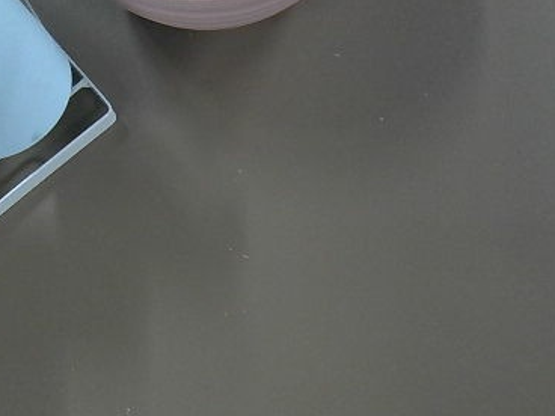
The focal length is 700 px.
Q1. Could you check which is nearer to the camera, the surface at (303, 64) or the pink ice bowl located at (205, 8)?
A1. The pink ice bowl located at (205, 8).

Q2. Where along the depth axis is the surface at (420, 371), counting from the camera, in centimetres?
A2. Approximately 39.8 centimetres.

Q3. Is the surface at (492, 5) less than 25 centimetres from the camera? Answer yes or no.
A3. No.

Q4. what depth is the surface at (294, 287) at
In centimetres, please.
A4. Approximately 40.9 centimetres.

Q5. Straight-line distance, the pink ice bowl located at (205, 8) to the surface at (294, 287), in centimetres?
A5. Approximately 16.1 centimetres.

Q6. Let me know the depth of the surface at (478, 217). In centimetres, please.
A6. Approximately 42.1 centimetres.

